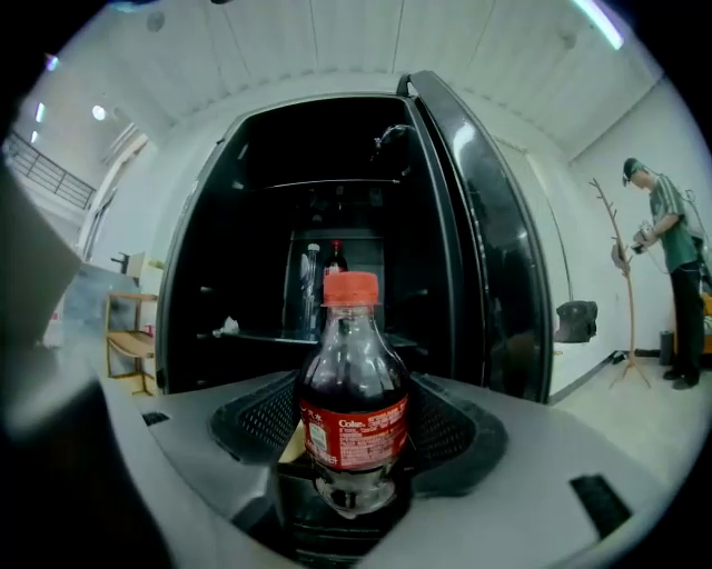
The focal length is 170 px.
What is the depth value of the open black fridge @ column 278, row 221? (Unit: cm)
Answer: Approximately 41.8 centimetres.
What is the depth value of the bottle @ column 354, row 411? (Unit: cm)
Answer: Approximately 5.9 centimetres.
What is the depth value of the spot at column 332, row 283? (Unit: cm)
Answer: Approximately 7.8 centimetres.
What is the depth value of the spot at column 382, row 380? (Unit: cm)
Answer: Approximately 6.6 centimetres.
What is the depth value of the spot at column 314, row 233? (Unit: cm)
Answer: Approximately 49.6 centimetres.
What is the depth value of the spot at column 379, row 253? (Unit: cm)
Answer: Approximately 47.5 centimetres.
